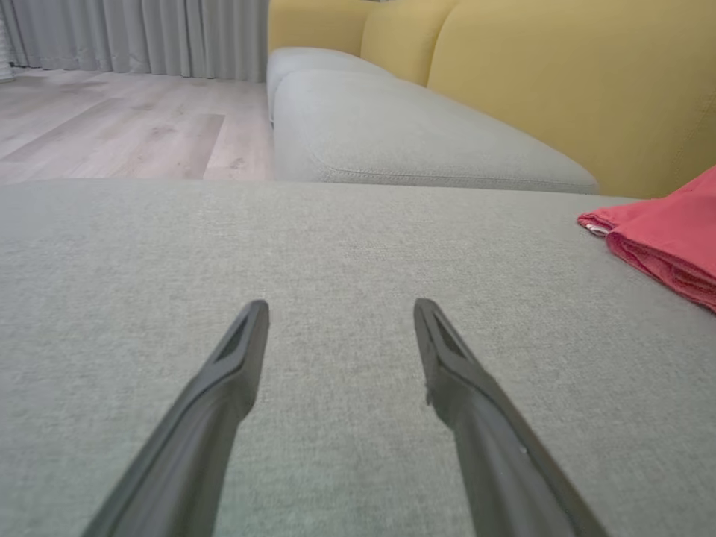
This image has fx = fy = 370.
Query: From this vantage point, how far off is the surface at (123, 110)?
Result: 197.3 cm
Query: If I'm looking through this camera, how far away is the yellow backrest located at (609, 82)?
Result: 71.8 cm
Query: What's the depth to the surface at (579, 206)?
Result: 38.6 cm
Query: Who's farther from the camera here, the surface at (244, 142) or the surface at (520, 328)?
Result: the surface at (244, 142)
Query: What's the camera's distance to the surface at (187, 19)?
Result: 289.7 cm
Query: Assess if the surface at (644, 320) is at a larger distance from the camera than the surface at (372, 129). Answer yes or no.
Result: no
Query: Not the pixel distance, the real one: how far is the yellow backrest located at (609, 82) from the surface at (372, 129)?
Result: 48.1 cm
